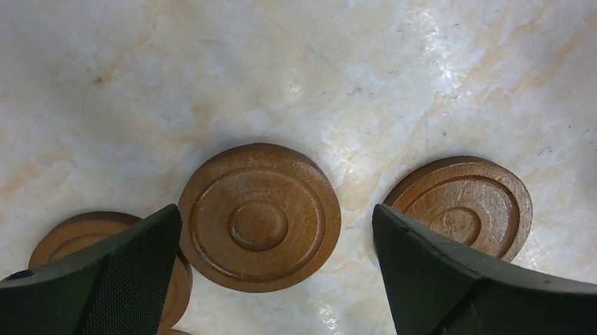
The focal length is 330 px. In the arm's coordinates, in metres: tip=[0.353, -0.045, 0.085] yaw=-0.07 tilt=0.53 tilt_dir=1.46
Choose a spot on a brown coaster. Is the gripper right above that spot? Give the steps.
Brown coaster: at (258, 204)
Spot straight below the gripper: (274, 169)
Gap right in the picture ≈ -0.010 m
Gap up in the picture ≈ -0.025 m
Picture right, in the arm's axes = (cos(yaw), sin(yaw)) = (cos(-0.07), sin(-0.07)) = (0.998, -0.070)
Picture up, in the arm's axes = (-sin(yaw), cos(yaw)) = (0.070, 0.998)
Move = gap right × picture right + gap up × picture up = -0.010 × (0.998, -0.070) + (-0.025) × (0.070, 0.998) = (-0.012, -0.024) m
Goal = tip + move = (0.353, -0.045) + (-0.012, -0.024) = (0.341, -0.069) m
Distance to move = √((-0.012)² + (-0.024)²) = 0.027 m
Lined up (within 0.02 m)? 0.027 ≥ 0.02, so no
